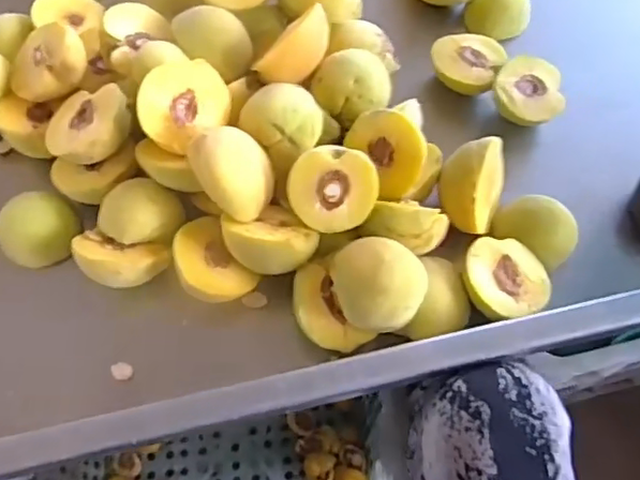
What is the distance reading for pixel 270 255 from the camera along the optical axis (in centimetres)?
42.3

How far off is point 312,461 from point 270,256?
427 millimetres

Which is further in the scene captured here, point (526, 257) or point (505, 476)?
point (526, 257)

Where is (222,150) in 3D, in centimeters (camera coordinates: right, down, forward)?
(-6.6, -6.1, 42.4)

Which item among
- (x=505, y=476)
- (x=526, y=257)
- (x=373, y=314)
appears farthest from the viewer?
(x=526, y=257)

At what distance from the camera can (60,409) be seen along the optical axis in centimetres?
45.1

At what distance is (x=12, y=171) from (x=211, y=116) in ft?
0.652

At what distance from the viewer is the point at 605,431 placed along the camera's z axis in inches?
31.24

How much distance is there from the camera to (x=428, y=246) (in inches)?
17.68

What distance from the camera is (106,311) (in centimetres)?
47.5

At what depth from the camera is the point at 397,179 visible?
0.460 meters

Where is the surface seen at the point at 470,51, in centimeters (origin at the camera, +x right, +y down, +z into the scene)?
(13.2, -16.6, 54.9)

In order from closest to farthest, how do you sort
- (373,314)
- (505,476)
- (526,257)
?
(505,476)
(373,314)
(526,257)

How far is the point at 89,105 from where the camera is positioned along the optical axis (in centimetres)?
47.1

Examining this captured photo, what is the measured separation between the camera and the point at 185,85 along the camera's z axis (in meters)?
0.453

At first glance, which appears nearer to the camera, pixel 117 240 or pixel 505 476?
pixel 505 476

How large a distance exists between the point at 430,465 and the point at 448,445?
2.1 centimetres

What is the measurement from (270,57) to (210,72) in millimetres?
49

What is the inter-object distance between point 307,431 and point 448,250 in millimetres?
406

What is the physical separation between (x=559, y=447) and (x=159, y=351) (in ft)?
0.912

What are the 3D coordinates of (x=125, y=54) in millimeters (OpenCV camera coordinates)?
(-152, -147, 490)

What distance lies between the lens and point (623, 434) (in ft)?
2.614
